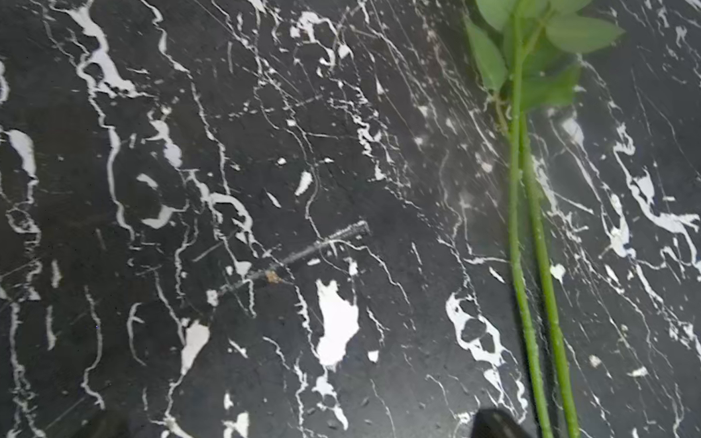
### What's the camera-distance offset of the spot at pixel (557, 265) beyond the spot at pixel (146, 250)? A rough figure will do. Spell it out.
eight centimetres

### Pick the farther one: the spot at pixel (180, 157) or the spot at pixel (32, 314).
the spot at pixel (180, 157)

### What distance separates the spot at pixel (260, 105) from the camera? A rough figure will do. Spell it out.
twenty-six centimetres

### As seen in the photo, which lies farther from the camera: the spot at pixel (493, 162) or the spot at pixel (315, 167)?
the spot at pixel (493, 162)

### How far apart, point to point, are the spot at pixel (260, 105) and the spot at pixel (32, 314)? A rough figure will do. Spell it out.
fifteen centimetres

